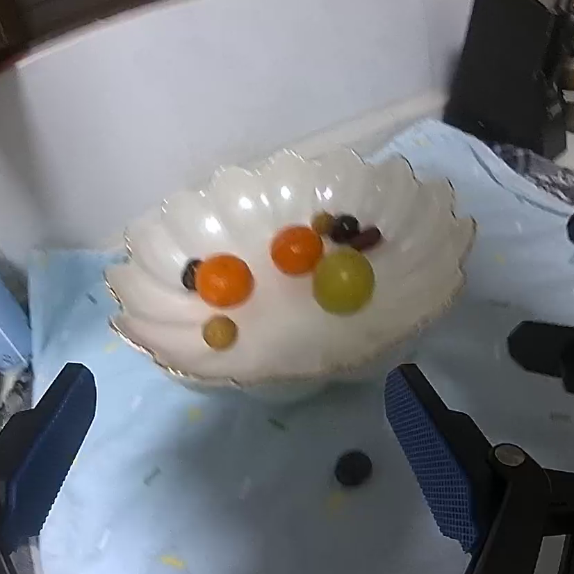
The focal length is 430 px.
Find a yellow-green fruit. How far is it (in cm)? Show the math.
Position in the image: (342, 274)
Opposite edges: (343, 247), (343, 314)
Size in pixels = 314 - 247 = 67 px
True size ≈ 5.0 cm
Depth = focal length × true size / size in pixels = 430 × 5.0 / 67 = 32.1 cm
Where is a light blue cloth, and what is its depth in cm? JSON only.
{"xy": [203, 545], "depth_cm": 20.5}
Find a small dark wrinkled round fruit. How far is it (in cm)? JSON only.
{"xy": [354, 466], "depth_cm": 21.9}
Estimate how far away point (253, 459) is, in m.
0.247
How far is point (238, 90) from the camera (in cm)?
42.2
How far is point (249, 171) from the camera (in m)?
0.442
